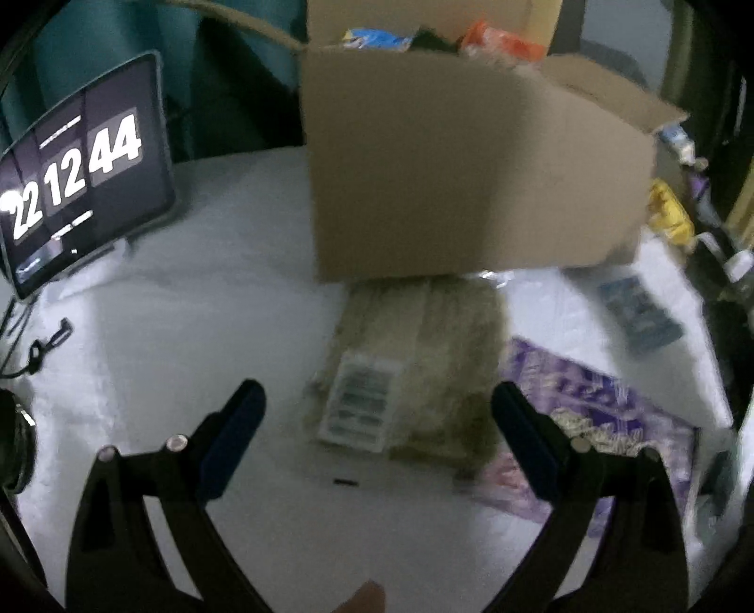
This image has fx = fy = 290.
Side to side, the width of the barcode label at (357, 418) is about 31 mm.
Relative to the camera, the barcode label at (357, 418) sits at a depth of 125 mm.
